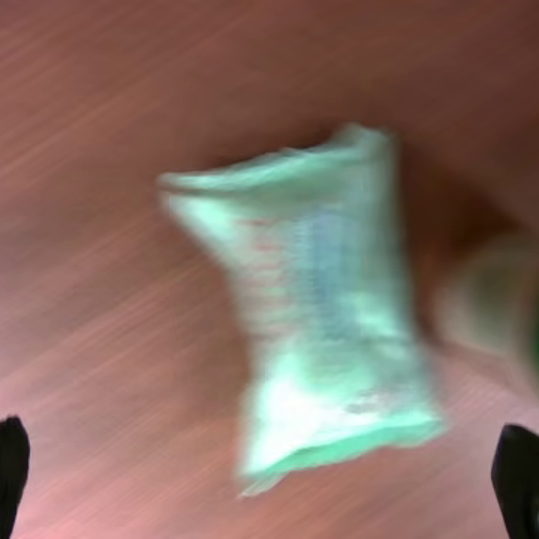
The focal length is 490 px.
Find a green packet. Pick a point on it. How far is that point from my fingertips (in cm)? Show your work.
Where the fingertips would meet: at (259, 446), depth ≈ 9.5 cm
Green packet: at (286, 214), depth ≈ 20.5 cm
Ahead = object depth - fingertip depth = 20.5 - 9.5 = 11.0 cm
Right of the fingertips ≈ 1.1 cm
Down from the fingertips ≈ -5.7 cm
Total distance = sqrt(ahead^2 + right^2 + down^2) = sqrt(11.0^2 + 1.1^2 + (-5.7)^2) = 12.4 cm
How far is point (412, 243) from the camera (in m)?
0.22
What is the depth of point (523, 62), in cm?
21.6
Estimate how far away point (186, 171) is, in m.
0.20
